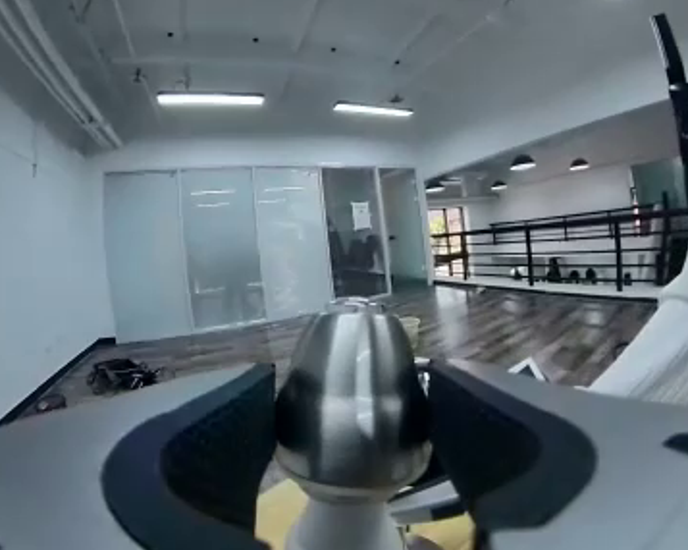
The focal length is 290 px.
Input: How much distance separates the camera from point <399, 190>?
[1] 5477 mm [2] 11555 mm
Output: 1
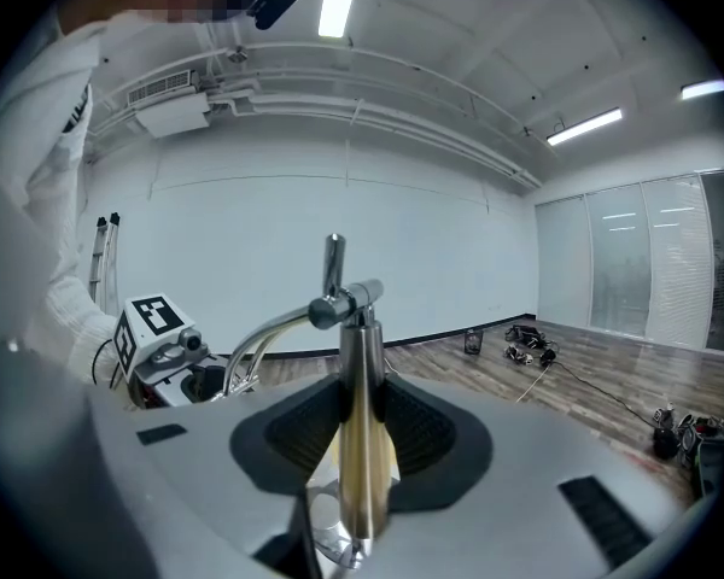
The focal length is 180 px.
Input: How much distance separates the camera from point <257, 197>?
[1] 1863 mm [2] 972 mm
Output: 1
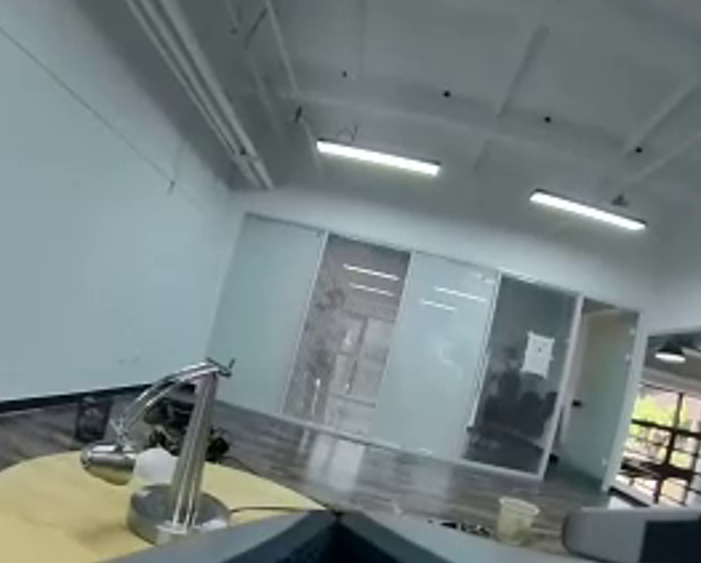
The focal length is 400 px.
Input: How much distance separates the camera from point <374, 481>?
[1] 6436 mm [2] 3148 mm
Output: 2
